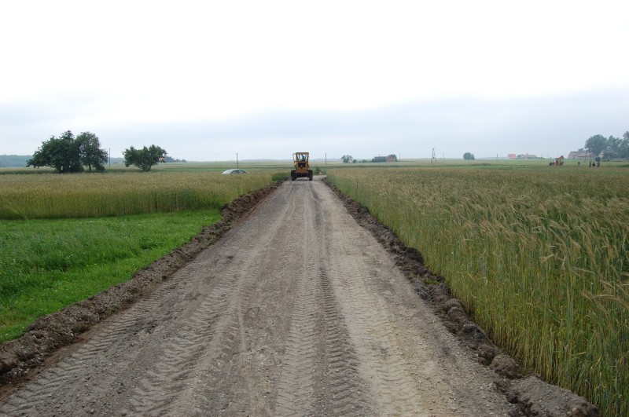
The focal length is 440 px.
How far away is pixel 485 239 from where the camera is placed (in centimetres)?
730

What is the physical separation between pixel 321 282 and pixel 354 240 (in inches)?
179

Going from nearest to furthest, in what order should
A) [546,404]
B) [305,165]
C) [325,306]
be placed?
[546,404], [325,306], [305,165]

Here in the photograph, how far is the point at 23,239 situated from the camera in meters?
11.7

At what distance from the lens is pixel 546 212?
7.51 m

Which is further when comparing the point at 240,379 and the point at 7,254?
the point at 7,254

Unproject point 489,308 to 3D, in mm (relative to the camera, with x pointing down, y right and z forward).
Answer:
(1403, 2459, 6180)

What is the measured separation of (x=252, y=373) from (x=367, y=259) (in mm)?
5958

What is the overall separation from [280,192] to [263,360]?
27.9 metres

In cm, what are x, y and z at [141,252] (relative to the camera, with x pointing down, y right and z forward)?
(113, -445, 1128)

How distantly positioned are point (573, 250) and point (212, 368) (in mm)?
4322

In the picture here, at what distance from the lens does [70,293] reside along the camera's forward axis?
307 inches

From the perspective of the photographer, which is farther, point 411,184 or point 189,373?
point 411,184

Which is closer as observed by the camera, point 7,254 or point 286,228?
point 7,254

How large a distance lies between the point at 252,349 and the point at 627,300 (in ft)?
13.1

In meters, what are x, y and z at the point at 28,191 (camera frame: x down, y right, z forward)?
(-0.82, -13.62, 20.95)

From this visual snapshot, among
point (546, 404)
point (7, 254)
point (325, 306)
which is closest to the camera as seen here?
point (546, 404)

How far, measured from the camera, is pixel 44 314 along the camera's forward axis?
6762mm

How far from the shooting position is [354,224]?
16.1 m

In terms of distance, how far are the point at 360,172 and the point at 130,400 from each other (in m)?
39.6

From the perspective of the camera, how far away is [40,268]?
29.9ft

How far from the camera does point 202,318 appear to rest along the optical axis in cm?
652

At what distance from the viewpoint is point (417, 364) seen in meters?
4.98
